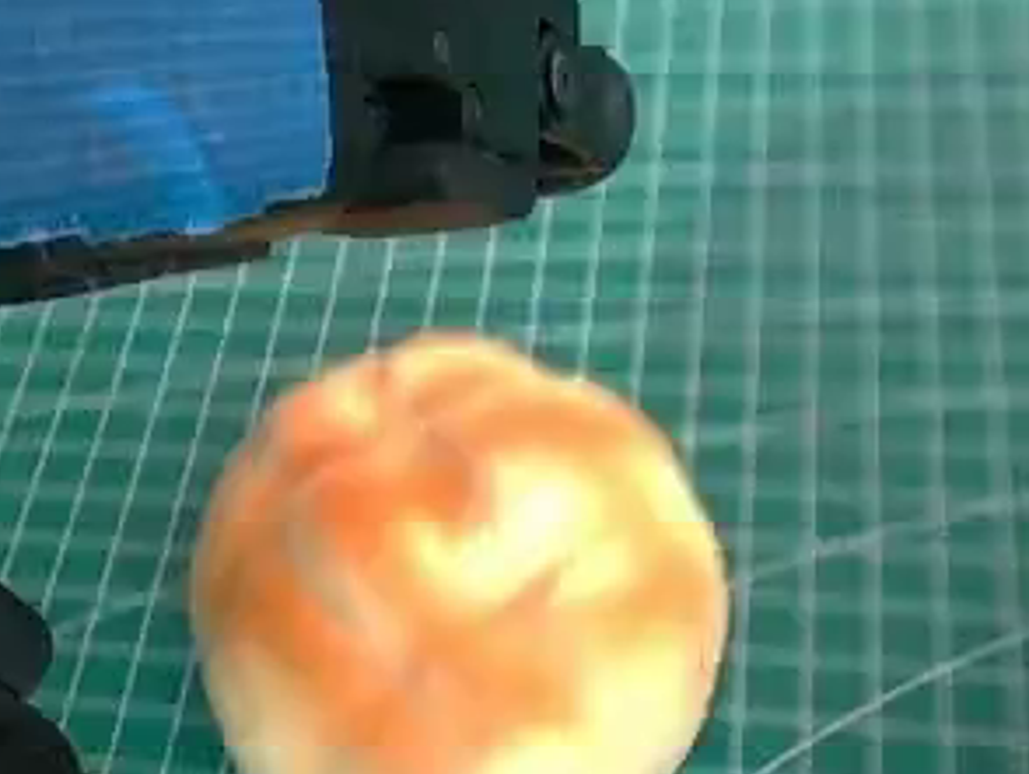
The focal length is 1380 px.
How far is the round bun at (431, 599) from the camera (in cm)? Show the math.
Physical size ≈ 7.3 cm
Edge pixels: (212, 499), (702, 724)
Size in pixels = √((702 - 212)² + (724 - 499)²) = 539 px
Depth = focal length × physical size / size in pixels = 1380 × 7.3 / 539 = 18.7 cm
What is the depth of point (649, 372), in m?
0.239
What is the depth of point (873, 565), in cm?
21.2
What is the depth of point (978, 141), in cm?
25.2
